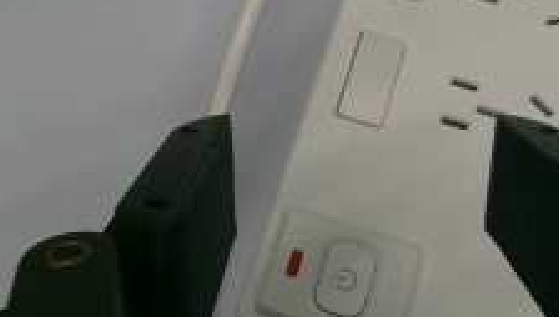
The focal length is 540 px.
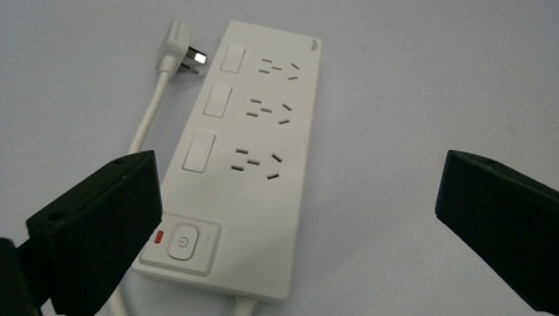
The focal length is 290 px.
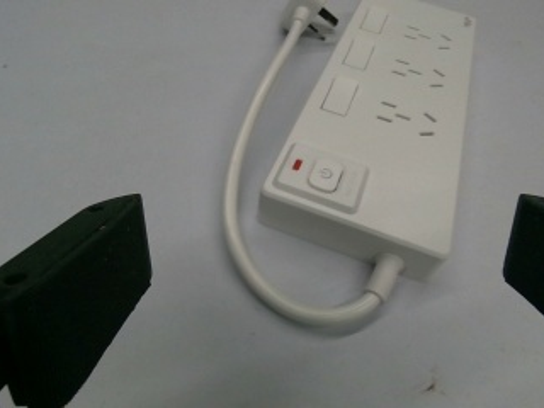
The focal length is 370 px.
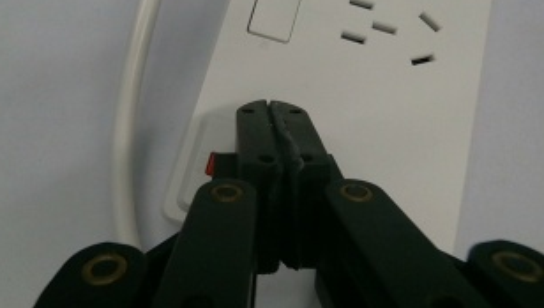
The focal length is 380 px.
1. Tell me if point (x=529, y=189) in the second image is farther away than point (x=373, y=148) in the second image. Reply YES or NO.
NO
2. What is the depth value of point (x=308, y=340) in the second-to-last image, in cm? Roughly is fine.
15 centimeters
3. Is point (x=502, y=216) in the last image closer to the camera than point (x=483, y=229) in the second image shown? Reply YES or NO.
NO
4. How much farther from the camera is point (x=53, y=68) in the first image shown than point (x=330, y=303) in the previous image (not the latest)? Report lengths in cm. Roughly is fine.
3 centimeters
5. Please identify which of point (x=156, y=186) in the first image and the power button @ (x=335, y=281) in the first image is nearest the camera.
point (x=156, y=186) in the first image
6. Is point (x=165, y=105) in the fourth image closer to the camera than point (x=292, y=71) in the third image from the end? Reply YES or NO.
YES
